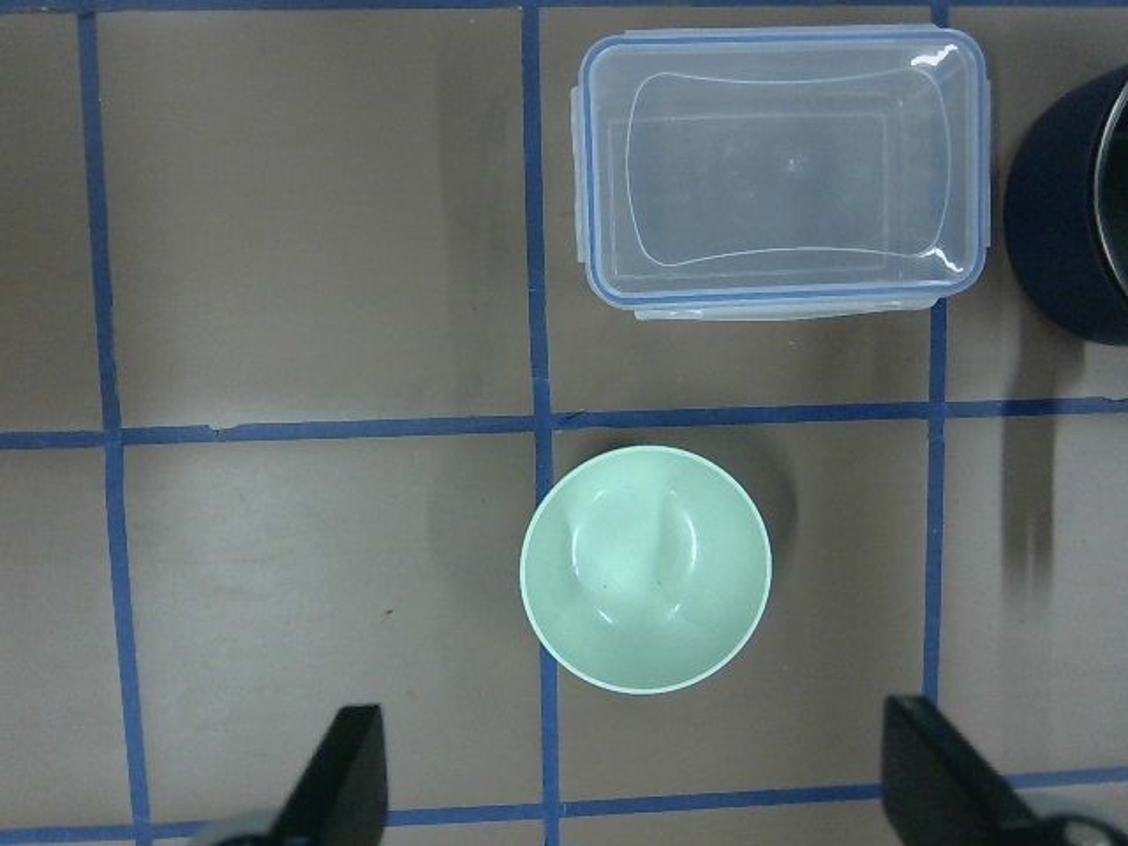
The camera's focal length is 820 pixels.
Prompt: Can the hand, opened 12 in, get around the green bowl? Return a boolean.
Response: true

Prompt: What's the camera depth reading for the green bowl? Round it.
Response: 19 in

